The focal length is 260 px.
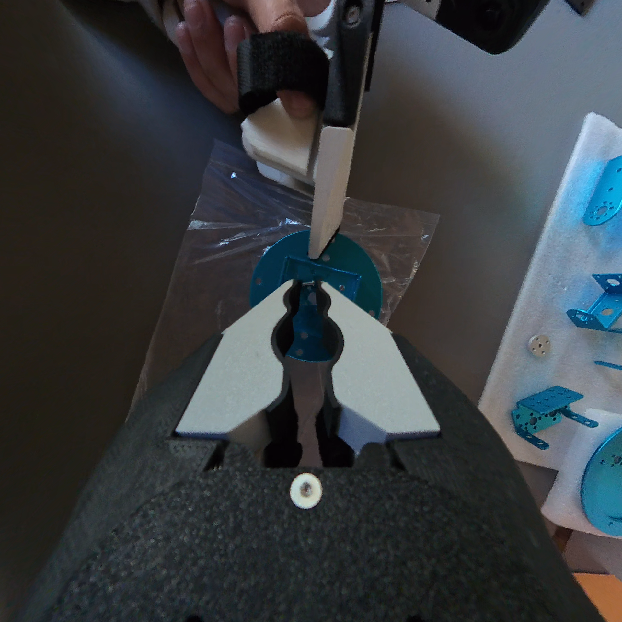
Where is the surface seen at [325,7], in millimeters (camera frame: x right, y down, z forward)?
(7, -155, 133)

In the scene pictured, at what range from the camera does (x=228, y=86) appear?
150 millimetres

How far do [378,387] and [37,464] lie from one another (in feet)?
0.893

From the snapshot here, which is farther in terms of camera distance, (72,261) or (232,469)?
(72,261)

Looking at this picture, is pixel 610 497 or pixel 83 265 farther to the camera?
pixel 610 497

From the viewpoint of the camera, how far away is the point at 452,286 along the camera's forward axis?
0.229m

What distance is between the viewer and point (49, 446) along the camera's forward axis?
0.643 feet

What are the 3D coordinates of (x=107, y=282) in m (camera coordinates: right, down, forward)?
(-0.149, -0.021, 0.191)

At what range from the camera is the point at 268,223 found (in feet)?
0.664

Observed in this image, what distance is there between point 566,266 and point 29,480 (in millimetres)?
475

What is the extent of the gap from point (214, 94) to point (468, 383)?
0.975ft

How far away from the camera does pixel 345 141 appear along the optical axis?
0.121m

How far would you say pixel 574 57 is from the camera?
0.728 feet

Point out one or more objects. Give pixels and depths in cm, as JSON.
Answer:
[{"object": "teal disc", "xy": [363, 259], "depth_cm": 15.4}]

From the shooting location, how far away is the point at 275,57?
11.2cm

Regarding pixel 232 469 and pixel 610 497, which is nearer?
pixel 232 469

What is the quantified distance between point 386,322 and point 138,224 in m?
0.204

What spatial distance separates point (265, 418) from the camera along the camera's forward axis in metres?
0.068
